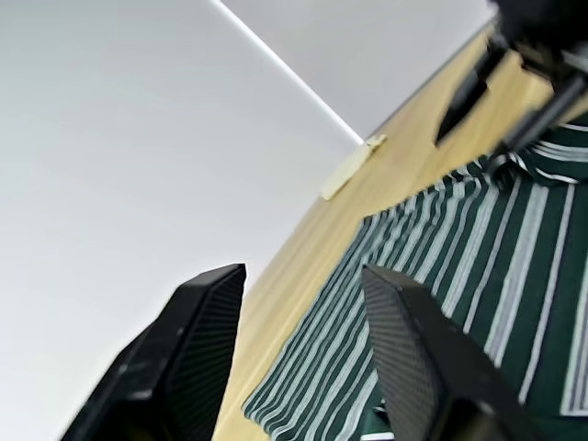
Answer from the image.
- farther of point (x=244, y=62) and point (x=6, y=79): Point (x=244, y=62).
- z offset point (x=200, y=52) from point (x=294, y=288): 11.5 inches.
- closest to lens, point (x=503, y=283) or point (x=208, y=50): Point (x=503, y=283).
